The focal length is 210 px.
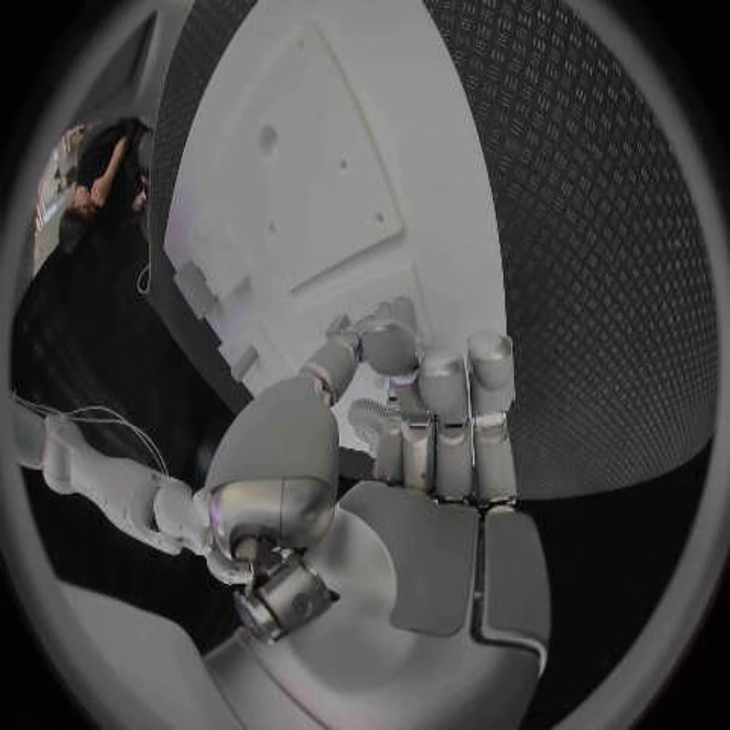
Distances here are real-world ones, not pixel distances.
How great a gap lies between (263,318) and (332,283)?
10.4cm

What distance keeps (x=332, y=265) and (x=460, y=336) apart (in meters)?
0.097

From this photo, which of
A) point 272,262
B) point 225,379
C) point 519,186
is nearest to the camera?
point 519,186

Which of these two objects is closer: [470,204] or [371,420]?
[470,204]

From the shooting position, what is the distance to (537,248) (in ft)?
0.289

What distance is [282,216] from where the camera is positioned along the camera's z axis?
123mm

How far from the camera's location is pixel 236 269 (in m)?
0.169

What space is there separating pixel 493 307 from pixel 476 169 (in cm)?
6.7

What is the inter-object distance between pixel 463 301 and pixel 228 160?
0.635 feet

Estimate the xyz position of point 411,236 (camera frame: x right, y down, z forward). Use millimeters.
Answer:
(25, -60, 111)

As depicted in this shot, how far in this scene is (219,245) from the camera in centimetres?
16.2

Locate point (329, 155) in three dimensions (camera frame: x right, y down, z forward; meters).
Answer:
(-0.021, -0.093, 0.091)

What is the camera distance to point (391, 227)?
10.4 cm

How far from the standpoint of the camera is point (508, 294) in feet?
0.367

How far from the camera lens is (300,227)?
0.123 m

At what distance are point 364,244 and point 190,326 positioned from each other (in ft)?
1.416

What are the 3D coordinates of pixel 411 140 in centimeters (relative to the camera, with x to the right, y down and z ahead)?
(2.2, -9.1, 8.0)

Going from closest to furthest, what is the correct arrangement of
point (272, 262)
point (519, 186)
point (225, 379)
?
point (519, 186) < point (272, 262) < point (225, 379)

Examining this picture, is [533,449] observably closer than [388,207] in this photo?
No

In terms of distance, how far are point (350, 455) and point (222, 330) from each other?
0.265 metres

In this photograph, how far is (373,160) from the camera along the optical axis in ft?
0.285

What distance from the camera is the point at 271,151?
97mm

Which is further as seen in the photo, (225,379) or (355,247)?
(225,379)
